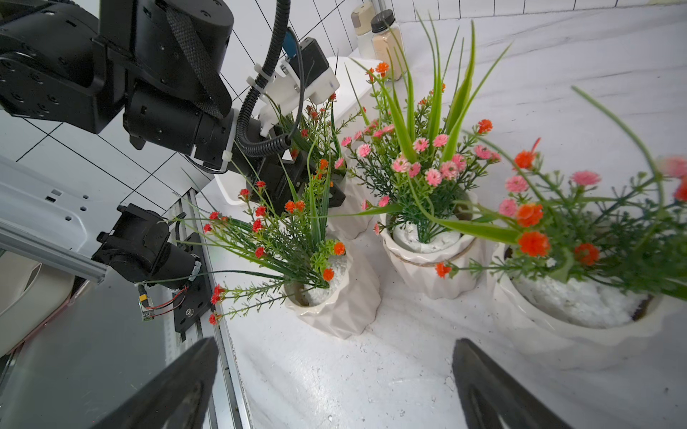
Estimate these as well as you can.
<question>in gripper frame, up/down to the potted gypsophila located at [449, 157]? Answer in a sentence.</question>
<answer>Looking through the wrist camera, the vertical separation between the gripper's forward line and the potted gypsophila located at [449, 157] is 2.0 inches up.</answer>
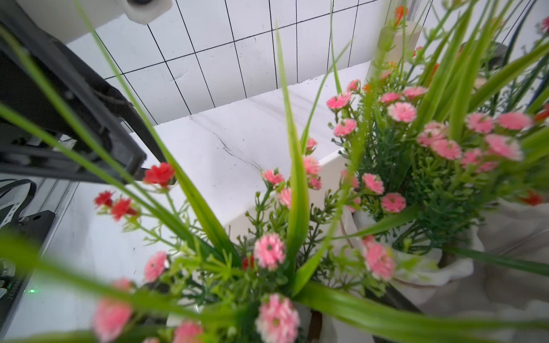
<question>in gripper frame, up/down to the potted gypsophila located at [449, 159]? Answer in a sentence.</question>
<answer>Looking through the wrist camera, the vertical separation between the gripper's forward line and the potted gypsophila located at [449, 159] is 2.2 inches up.</answer>
